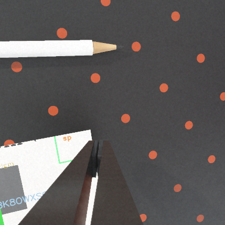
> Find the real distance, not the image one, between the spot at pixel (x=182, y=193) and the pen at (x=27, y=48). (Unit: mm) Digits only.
135
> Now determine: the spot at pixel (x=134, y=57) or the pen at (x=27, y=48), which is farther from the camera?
spot at pixel (x=134, y=57)
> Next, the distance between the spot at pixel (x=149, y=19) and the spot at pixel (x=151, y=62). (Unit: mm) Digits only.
25
